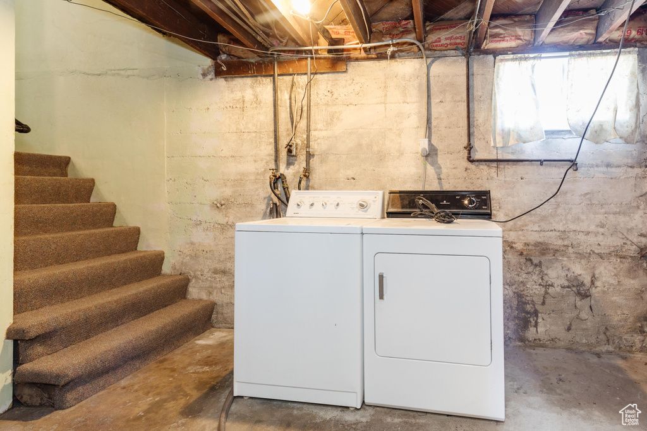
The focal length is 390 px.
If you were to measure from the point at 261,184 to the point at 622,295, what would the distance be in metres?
2.66

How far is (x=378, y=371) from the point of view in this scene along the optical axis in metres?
1.90

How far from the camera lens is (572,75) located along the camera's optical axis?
8.64 ft

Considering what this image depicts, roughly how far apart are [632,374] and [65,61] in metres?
4.84

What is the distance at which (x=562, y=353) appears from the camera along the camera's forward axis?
260cm

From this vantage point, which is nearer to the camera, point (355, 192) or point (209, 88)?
point (355, 192)

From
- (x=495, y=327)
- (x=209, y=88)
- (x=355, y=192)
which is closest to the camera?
(x=495, y=327)

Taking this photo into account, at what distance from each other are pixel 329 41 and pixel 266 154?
0.97m

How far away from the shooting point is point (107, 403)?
1.97 meters

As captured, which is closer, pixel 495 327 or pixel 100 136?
pixel 495 327

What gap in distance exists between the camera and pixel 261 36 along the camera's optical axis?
274 cm

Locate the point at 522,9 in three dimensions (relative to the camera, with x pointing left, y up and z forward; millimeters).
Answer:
(-1356, 1402, 2658)

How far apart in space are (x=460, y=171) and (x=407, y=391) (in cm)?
159

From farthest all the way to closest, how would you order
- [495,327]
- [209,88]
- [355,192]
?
[209,88] → [355,192] → [495,327]

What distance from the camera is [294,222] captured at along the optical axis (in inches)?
85.6

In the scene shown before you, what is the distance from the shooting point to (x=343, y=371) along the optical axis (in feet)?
6.27

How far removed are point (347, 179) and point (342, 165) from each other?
0.39 ft

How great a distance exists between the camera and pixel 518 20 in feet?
8.83

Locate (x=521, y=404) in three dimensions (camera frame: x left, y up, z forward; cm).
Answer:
(-98, -94, 194)

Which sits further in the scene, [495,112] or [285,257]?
[495,112]

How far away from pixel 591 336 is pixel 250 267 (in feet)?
7.74

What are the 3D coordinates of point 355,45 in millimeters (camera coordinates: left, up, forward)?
(-233, 1244, 2850)

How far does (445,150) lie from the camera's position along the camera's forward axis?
111 inches
